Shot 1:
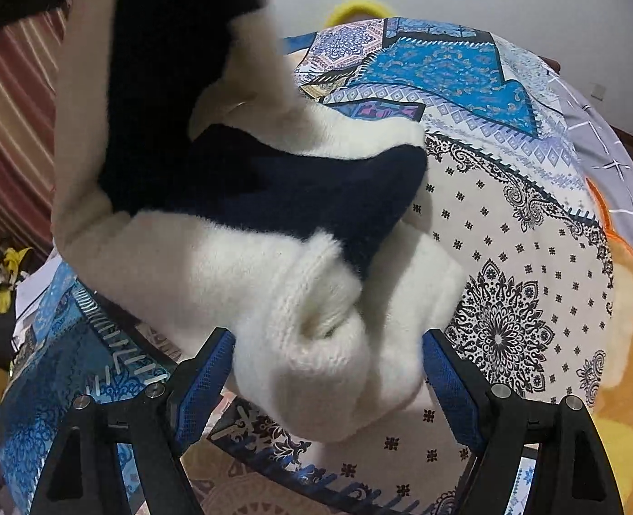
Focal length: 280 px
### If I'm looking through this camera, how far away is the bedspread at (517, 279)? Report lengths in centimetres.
Roughly 16.5cm.

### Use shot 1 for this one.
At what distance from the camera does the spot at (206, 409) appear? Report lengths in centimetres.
7.8cm from the camera.

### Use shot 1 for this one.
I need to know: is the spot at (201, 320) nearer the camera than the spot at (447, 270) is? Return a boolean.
true

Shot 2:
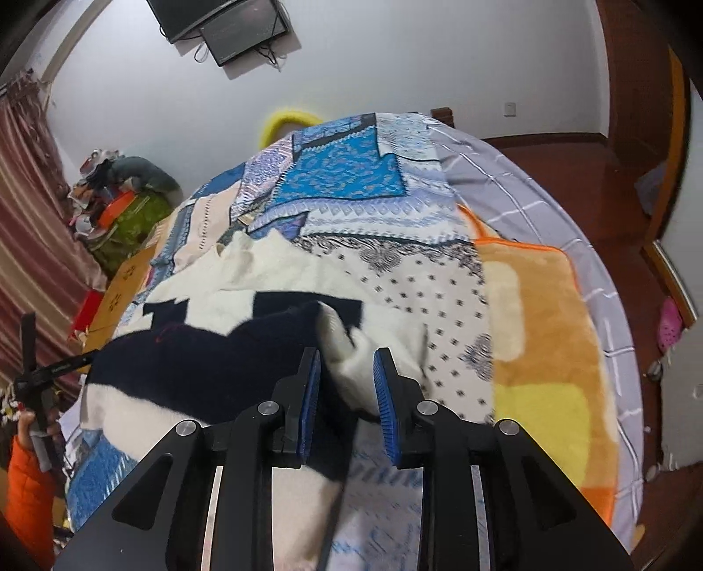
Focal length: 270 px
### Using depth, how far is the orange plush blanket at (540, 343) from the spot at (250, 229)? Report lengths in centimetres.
They're about 44.0cm apart.

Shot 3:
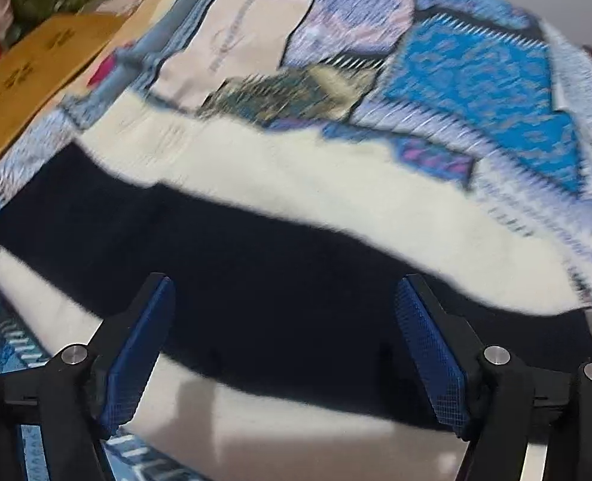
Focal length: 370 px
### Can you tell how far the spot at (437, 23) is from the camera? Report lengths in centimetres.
The camera is 44.7cm from the spot at (437, 23).

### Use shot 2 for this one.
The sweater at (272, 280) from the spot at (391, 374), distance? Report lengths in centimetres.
I'd say 21.8cm.

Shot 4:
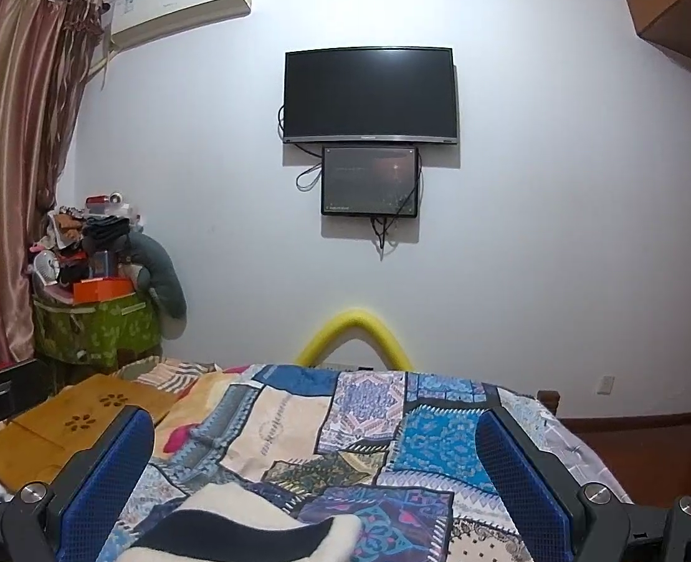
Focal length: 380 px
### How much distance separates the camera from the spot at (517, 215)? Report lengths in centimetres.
I'd estimate 152.7cm.

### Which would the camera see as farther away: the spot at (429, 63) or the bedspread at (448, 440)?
The spot at (429, 63), I'd say.

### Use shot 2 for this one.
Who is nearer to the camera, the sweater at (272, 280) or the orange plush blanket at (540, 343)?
The orange plush blanket sits closer.

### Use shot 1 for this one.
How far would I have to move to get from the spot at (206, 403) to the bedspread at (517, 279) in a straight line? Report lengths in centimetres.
About 20.3cm apart.

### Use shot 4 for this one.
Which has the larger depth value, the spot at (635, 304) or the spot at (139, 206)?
It's the spot at (139, 206).

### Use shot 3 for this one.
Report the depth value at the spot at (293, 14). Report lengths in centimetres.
Looks like 50.6cm.

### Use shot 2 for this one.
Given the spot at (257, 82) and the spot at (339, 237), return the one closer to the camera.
the spot at (339, 237)

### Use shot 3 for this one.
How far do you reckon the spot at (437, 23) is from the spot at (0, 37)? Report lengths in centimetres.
That's roughly 175.4cm.

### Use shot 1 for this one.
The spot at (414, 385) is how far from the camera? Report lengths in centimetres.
That's 11.1cm.

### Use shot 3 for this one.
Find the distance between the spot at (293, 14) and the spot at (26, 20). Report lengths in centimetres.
It's about 158.1cm.

